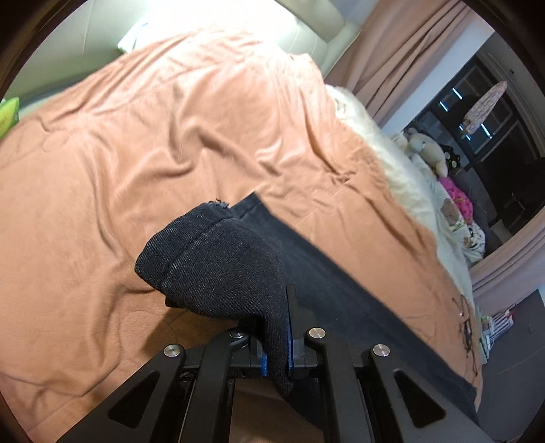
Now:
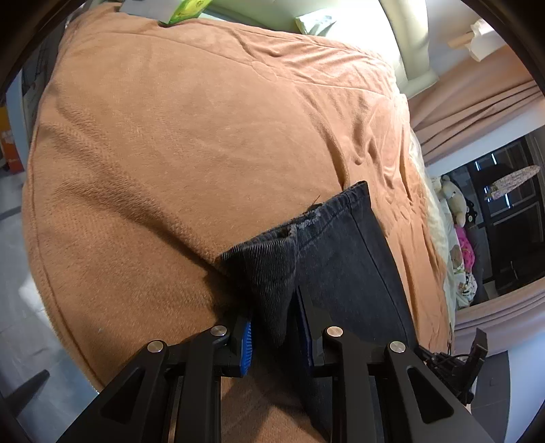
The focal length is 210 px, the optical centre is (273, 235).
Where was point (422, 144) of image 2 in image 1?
[369, 103]
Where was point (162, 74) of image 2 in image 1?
out of view
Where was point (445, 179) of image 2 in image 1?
[410, 132]
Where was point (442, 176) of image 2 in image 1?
[405, 130]
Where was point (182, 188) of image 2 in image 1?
out of view
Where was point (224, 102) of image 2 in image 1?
out of view
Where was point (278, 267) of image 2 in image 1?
moved
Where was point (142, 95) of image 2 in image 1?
out of view
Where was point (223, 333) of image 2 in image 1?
on the gripper
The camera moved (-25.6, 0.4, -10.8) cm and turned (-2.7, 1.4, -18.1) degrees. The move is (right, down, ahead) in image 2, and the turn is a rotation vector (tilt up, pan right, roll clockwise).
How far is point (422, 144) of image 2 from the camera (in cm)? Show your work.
Match in image 1: (369, 103)
Lens distortion: too large to triangulate
Estimated depth ≈ 107.5 cm
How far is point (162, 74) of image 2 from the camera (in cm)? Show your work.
Match in image 1: out of view, so can't triangulate
Estimated depth ≈ 11.2 cm
